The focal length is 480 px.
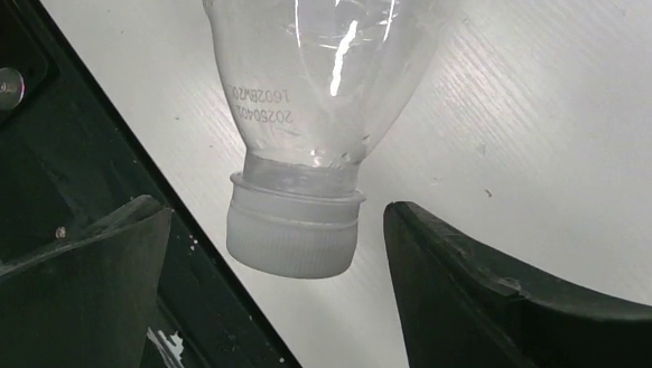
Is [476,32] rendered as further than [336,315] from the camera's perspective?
No

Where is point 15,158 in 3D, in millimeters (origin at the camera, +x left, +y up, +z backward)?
(218, 17, -318)

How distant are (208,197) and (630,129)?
228 mm

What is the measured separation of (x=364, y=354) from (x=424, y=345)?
0.570 feet

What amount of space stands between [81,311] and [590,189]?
0.243 meters

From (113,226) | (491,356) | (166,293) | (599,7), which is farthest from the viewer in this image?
(166,293)

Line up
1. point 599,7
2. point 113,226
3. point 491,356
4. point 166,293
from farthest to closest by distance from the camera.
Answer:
point 166,293
point 599,7
point 113,226
point 491,356

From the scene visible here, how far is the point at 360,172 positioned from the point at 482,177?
64 mm

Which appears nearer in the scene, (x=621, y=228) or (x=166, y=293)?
(x=621, y=228)

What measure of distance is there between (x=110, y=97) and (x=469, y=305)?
281 millimetres

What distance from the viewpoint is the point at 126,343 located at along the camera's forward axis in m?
0.114

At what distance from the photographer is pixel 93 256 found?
0.093m

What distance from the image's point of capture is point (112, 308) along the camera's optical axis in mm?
103

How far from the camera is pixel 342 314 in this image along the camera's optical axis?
0.282 meters

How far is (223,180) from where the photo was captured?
0.952 feet

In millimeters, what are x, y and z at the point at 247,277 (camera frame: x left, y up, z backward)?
(48, -56, -293)

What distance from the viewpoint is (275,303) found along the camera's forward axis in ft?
0.951

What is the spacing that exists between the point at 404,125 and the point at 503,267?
0.180 metres

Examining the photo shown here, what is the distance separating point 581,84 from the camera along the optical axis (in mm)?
249

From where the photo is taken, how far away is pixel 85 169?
308mm

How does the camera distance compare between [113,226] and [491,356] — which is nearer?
[491,356]

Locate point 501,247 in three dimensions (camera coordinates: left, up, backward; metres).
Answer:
(-0.090, -0.033, -0.263)

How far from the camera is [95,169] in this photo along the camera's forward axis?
307 millimetres
